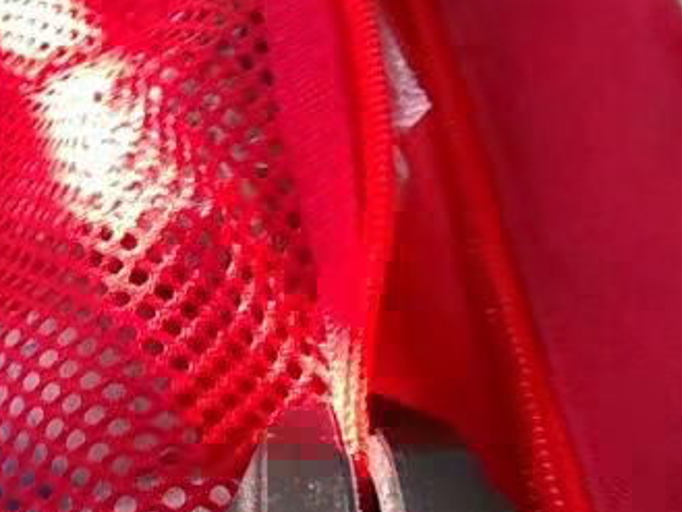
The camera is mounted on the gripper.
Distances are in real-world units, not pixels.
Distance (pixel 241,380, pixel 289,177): 1.1 inches.
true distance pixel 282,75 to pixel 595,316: 2.1 inches.
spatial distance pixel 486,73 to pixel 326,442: 2.6 inches.
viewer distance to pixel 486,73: 4.8 inches.
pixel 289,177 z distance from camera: 4.4 inches.
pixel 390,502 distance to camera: 2.7 inches.
